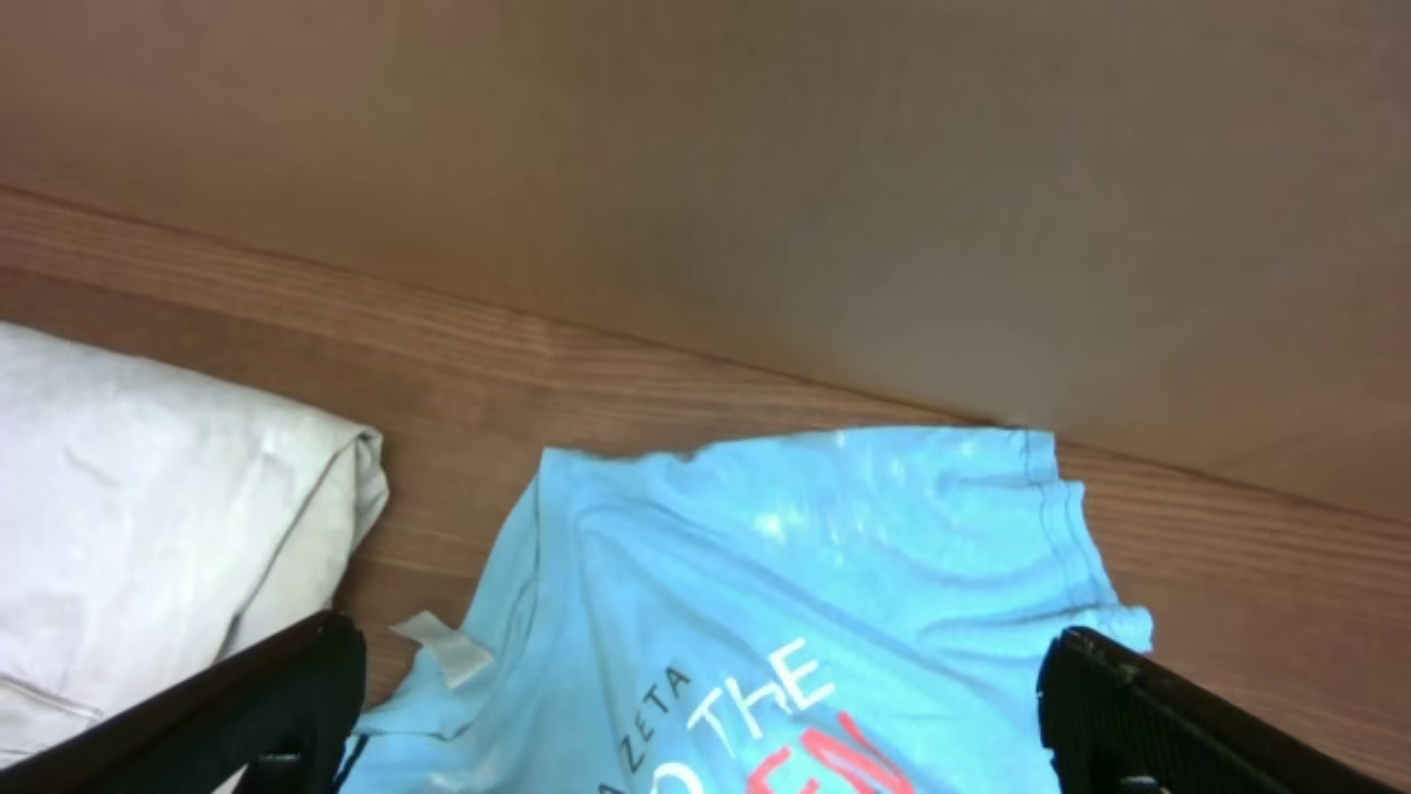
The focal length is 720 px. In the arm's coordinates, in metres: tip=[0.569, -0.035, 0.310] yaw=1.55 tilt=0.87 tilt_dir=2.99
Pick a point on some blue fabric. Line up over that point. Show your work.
Blue fabric: pixel (772, 607)
Spot straight below the gripper: (612, 687)
Offset right in the picture ≈ 0.087 m
Offset up in the picture ≈ 0.044 m
Picture right, in the arm's axes = (cos(yaw), sin(yaw)) = (cos(1.55), sin(1.55)) = (0.021, 1.000)
Picture up, in the arm's axes = (-sin(yaw), cos(yaw)) = (-1.000, 0.021)
Move = offset right × picture right + offset up × picture up = 0.087 × (0.021, 1.000) + 0.044 × (-1.000, 0.021) = (-0.042, 0.088) m
Target = tip + move = (0.569, -0.035) + (-0.042, 0.088) = (0.527, 0.053) m
Distance to move = √((-0.042)² + 0.088²) = 0.098 m
Lined up before the move (within 0.02 m)? 0.098 ≥ 0.02, so no
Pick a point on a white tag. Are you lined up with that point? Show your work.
White tag: pixel (457, 653)
Spot straight below the gripper: (612, 687)
Offset right in the picture ≈ -0.082 m
Offset up in the picture ≈ 0.015 m
Picture right, in the arm's axes = (cos(yaw), sin(yaw)) = (cos(1.55), sin(1.55)) = (0.021, 1.000)
Picture up, in the arm's axes = (-sin(yaw), cos(yaw)) = (-1.000, 0.021)
Move = offset right × picture right + offset up × picture up = -0.082 × (0.021, 1.000) + 0.015 × (-1.000, 0.021) = (-0.017, -0.082) m
Target = tip + move = (0.569, -0.035) + (-0.017, -0.082) = (0.552, -0.117) m
Distance to move = √((-0.017)² + (-0.082)²) = 0.084 m
Lined up (within 0.02 m)? 0.084 ≥ 0.02, so no
